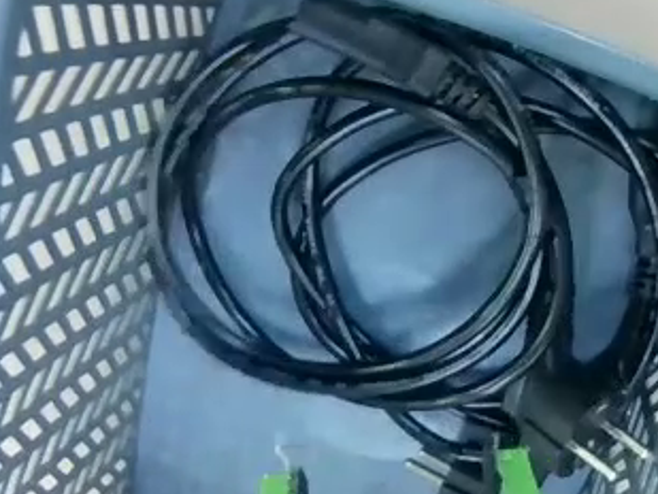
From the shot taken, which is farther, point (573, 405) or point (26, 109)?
point (573, 405)

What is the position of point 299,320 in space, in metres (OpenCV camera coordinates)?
(-0.012, 0.030, 0.316)

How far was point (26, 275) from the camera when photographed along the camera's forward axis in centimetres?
22.9

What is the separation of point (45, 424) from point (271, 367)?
9.2 centimetres

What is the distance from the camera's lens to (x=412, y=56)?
0.701 ft

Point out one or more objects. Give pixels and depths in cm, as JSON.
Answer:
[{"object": "slate-blue plastic basket", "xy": [50, 224], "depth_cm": 23.3}]

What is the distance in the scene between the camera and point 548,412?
9.79 inches

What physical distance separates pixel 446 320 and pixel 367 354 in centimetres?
3.4

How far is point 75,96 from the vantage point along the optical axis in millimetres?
221

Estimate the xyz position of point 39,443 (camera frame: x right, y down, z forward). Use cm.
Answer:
(-11.0, 7.1, 26.9)

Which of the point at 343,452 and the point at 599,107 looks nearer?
the point at 599,107

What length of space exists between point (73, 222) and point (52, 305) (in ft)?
0.10

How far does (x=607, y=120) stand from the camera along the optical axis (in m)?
0.23

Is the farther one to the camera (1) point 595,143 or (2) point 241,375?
(2) point 241,375

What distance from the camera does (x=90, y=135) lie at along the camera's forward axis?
0.24 m

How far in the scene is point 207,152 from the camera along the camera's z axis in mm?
302

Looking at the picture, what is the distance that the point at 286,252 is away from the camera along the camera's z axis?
0.960ft

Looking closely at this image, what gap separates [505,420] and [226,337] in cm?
11.7
